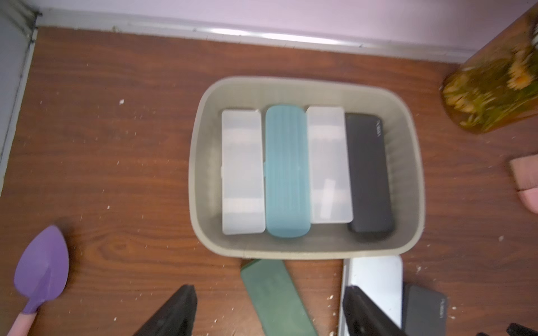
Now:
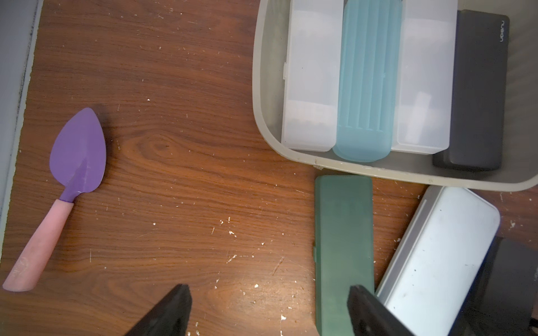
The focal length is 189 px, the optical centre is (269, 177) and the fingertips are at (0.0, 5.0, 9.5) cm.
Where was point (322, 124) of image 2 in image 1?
[253, 213]
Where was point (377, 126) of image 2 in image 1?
[298, 207]
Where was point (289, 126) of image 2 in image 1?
[227, 218]
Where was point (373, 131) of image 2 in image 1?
[296, 212]
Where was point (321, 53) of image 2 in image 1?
[247, 158]
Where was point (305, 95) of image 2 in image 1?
[237, 191]
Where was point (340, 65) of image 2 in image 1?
[263, 165]
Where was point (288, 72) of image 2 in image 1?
[223, 173]
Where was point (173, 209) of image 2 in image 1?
[132, 302]
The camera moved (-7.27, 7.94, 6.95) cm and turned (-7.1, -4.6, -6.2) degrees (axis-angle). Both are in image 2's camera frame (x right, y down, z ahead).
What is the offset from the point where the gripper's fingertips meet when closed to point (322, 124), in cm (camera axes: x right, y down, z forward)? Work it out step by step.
Match in image 1: (253, 213)
Lens distortion: small, but non-square pixels can throw off triangulation
Depth by eye ≈ 24.0 cm
Right of the camera ≈ 6.8 cm
Down from the camera ≈ -6.3 cm
From the fingertips = (right, down, depth) − fingertips = (6.8, -6.3, 24.0) − (0.0, 5.0, 9.5) = (6.8, -11.3, 14.5) cm
Between the fingers? no
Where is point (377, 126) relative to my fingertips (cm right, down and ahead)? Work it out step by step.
Match in image 1: (298, 207)
Lens distortion: small
With the camera's turn undone = (298, 207) rotated by (7.1, 4.6, 6.2) degrees = (311, 187)
Shift in x = 311 − 377 = -66 px
Pixels from centre = 311 − 269 = 42 px
Depth = (focal length × move right − pixels from centre × move ahead) / shift = (189 × (-7.27) − 42 × 6.95) / (-66) = (-1374.03 − 291.9) / (-66) = -1665.93 / (-66) = 25.2 cm
Right of the camera ≈ 14.5 cm
Down from the camera ≈ -6.4 cm
From the fingertips = (right, down, depth) − fingertips = (14.5, -6.4, 25.2) − (0.0, 5.0, 9.5) = (14.5, -11.4, 15.7) cm
Between the fingers? no
